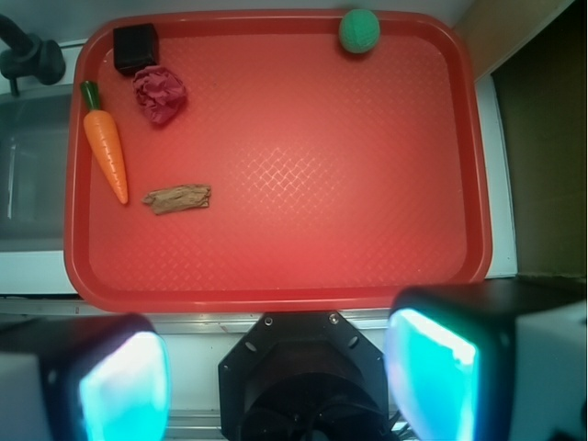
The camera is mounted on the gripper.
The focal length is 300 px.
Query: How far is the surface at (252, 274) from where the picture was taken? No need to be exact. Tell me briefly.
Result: Looking through the camera, the surface at (252, 274) is about 28cm away.
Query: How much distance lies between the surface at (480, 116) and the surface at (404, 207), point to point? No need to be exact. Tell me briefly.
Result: The estimated distance from the surface at (404, 207) to the surface at (480, 116) is 13cm.
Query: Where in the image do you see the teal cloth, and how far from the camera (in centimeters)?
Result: I can't answer that: there isn't a teal cloth in the photo.
